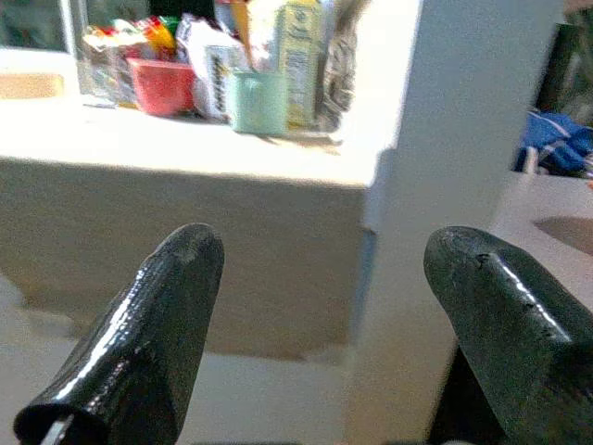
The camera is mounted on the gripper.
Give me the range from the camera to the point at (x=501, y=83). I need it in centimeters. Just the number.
25.3
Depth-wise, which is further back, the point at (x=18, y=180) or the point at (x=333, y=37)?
point at (x=333, y=37)
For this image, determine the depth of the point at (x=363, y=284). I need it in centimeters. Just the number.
32.4
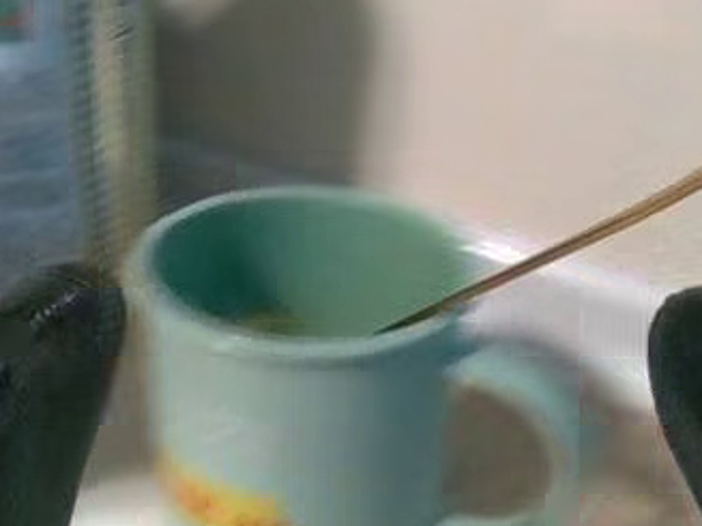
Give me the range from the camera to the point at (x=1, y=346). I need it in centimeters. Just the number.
7.7
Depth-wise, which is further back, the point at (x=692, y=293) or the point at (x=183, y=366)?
point at (x=183, y=366)
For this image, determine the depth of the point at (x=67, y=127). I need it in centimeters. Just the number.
25.3
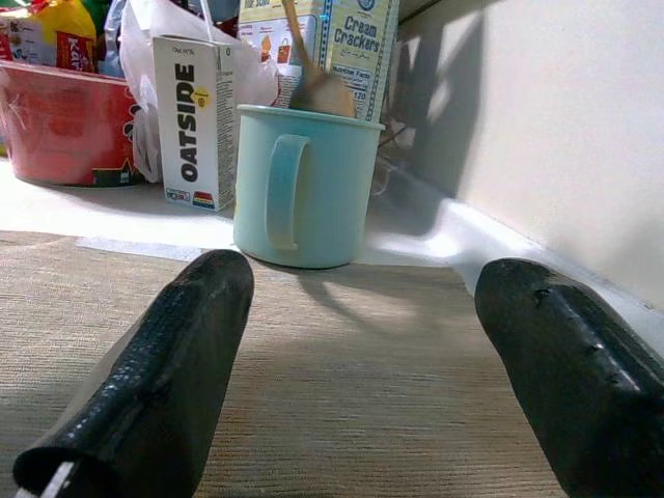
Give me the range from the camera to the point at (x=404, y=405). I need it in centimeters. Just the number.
12.8
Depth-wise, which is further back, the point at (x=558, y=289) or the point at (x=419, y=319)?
point at (x=419, y=319)
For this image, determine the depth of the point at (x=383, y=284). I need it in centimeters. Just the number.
21.5
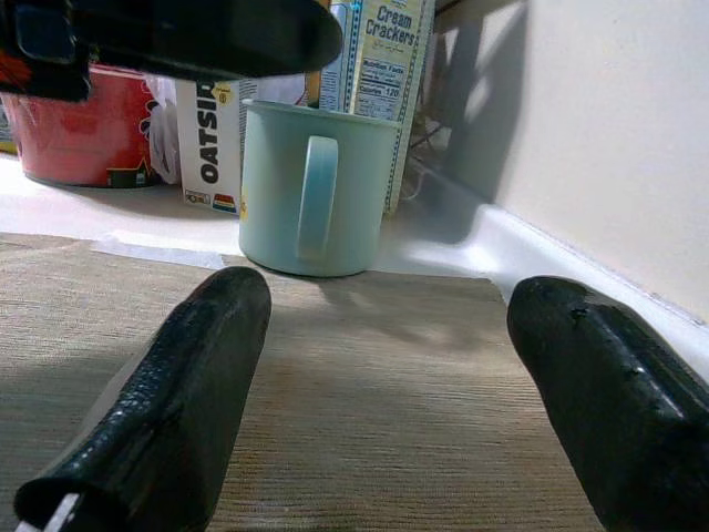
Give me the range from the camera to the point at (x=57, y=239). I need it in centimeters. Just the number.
21.4
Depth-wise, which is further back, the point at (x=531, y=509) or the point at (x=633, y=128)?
point at (x=633, y=128)
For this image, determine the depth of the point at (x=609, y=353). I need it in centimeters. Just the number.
6.7
